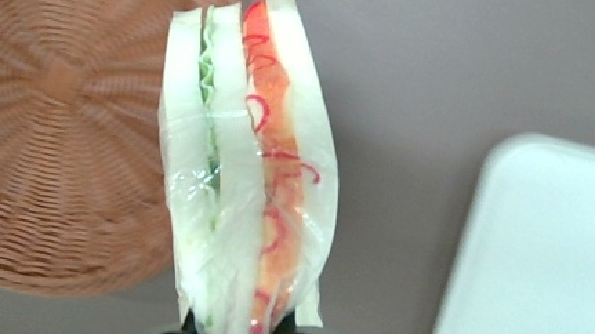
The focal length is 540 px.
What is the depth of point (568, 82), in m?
0.375
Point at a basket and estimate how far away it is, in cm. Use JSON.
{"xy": [10, 82], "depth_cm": 39.1}
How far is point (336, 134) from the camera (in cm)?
39.3
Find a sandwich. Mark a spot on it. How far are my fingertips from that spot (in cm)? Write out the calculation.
Where the fingertips would meet: at (249, 301), depth ≈ 16.3 cm
Sandwich: at (246, 178), depth ≈ 14.8 cm
Ahead = object depth - fingertip depth = 14.8 - 16.3 = -1.5 cm
Right of the fingertips ≈ 0.0 cm
Down from the fingertips ≈ -3.9 cm
Total distance = √(ahead² + right² + down²) = √((-1.5)² + 0.0² + (-3.9)²) = 4.2 cm
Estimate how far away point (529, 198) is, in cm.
38.8
